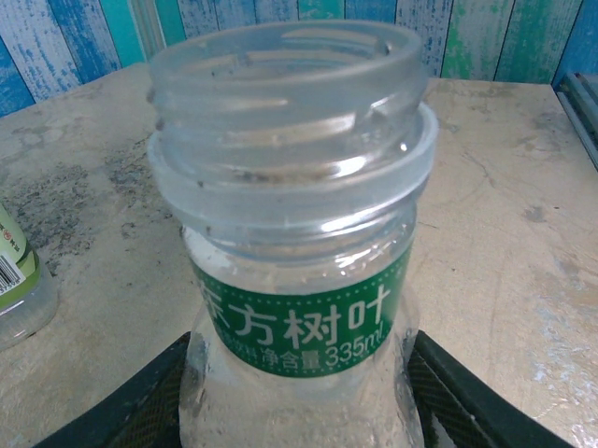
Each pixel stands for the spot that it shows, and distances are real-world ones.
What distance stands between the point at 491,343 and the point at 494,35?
1.715 feet

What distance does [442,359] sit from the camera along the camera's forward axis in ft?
0.243

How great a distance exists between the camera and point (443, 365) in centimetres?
7.2

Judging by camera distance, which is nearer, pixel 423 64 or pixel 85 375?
pixel 85 375

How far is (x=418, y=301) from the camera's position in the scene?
0.699 feet

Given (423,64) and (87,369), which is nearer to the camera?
(87,369)

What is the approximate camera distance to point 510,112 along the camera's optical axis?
1.409 feet

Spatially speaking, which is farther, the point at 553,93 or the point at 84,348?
the point at 553,93

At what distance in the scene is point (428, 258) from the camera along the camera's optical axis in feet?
0.795

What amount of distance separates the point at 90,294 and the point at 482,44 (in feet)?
1.996

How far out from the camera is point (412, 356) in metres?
0.086

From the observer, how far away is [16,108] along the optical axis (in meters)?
0.531

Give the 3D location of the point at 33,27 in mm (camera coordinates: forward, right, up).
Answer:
(533, -395, 291)

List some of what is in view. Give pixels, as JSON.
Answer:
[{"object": "green-label bottle", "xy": [299, 309]}]

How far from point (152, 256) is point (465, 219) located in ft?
0.756

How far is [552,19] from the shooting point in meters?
0.502

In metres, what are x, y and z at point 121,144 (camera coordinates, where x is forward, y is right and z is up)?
(0.409, -0.203, 0.091)

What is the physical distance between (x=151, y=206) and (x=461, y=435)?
0.959 feet
